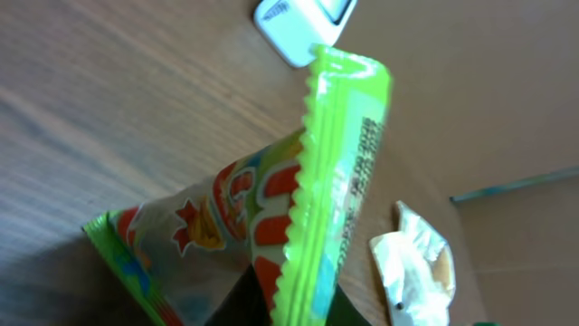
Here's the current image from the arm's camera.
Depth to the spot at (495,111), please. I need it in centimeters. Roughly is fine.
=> about 59 centimeters
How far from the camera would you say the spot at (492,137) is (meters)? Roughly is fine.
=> about 0.65 meters
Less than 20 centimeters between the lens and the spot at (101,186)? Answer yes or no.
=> yes
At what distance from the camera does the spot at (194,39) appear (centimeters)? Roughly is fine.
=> about 25 centimeters
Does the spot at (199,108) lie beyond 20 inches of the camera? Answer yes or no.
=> no
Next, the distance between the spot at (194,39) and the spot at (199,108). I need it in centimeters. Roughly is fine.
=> about 7 centimeters
